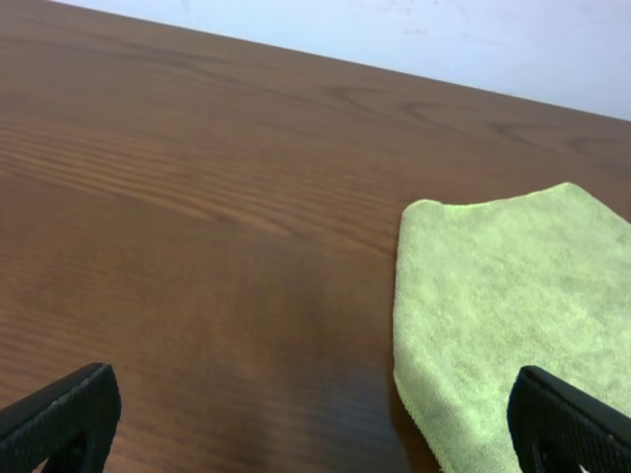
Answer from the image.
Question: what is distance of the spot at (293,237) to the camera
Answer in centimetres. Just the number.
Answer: 32.2

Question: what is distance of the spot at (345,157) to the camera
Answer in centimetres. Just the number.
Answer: 40.7

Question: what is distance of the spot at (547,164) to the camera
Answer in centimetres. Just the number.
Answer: 45.9

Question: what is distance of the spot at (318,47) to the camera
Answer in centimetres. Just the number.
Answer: 57.3

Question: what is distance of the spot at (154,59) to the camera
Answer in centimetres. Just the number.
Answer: 48.9

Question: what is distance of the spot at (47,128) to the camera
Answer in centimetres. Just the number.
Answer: 36.9

